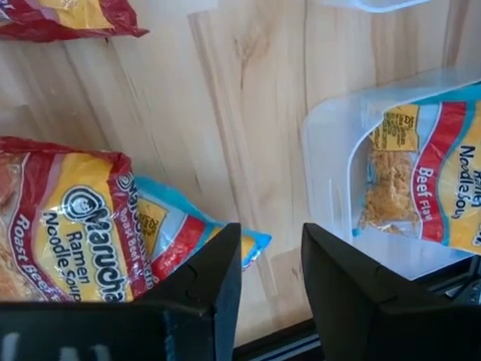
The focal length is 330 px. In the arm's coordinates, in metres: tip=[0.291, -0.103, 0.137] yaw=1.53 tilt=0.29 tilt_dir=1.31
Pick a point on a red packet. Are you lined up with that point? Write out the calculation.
Red packet: pixel (38, 231)
Going straight down, the gripper lands at: (200, 127)
Gap right in the image: about -0.107 m
Gap up in the image: about -0.044 m
Image right, in the arm's axes = (cos(yaw), sin(yaw)) = (cos(1.53), sin(1.53)) = (0.041, 0.999)
Image up, in the arm's axes = (-sin(yaw), cos(yaw)) = (-0.999, 0.041)
Move = gap right * image right + gap up * image up = -0.107 * (0.041, 0.999) + (-0.044) * (-0.999, 0.041) = (0.040, -0.109) m
Target = tip + move = (0.291, -0.103) + (0.040, -0.109) = (0.331, -0.212) m
Length of the move = sqrt(0.040^2 + (-0.109)^2) = 0.116 m
Lined up (within 0.02 m)? 0.116 >= 0.02, so no
